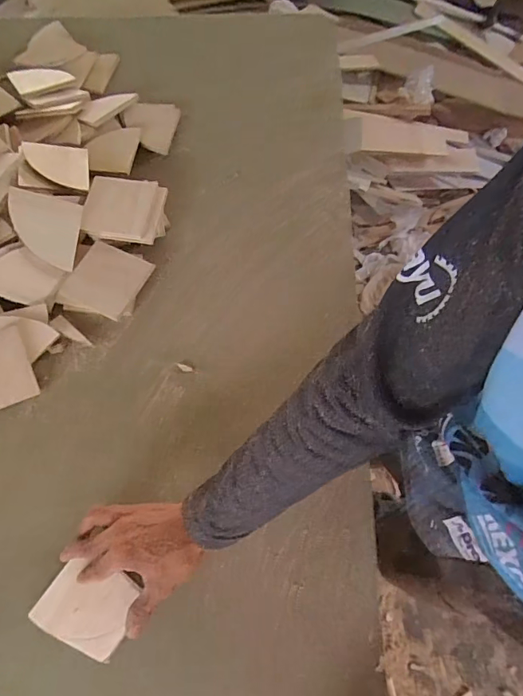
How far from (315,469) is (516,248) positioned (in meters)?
0.25

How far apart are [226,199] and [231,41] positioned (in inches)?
16.03

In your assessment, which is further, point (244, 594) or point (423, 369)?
point (244, 594)

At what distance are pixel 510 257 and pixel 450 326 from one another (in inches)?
2.30

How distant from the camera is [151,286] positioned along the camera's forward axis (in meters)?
0.69

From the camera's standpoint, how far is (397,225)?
1.64 meters

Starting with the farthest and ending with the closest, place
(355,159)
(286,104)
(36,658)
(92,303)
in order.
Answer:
(355,159)
(286,104)
(92,303)
(36,658)

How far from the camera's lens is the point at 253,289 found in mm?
703

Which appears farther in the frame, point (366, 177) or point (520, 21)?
point (520, 21)

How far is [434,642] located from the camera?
1.18 meters

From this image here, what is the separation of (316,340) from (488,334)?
37.1 cm

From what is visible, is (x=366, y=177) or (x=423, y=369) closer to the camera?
(x=423, y=369)

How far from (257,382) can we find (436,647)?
97.2cm

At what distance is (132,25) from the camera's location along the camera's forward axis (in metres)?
0.84

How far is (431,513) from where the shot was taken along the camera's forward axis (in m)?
0.52

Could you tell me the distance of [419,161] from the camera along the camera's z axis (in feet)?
4.70

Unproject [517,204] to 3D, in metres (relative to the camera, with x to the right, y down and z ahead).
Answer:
(0.143, -0.080, 0.266)

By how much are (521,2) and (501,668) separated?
194.0 cm

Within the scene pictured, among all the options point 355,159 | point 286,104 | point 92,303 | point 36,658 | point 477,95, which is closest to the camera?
point 36,658

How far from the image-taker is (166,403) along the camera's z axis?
2.060 feet

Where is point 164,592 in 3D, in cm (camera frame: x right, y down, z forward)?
(-9.9, 24.9, 48.2)

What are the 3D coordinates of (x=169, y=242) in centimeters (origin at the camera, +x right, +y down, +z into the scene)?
(-14.4, -16.5, 73.2)

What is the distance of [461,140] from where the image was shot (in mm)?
1446
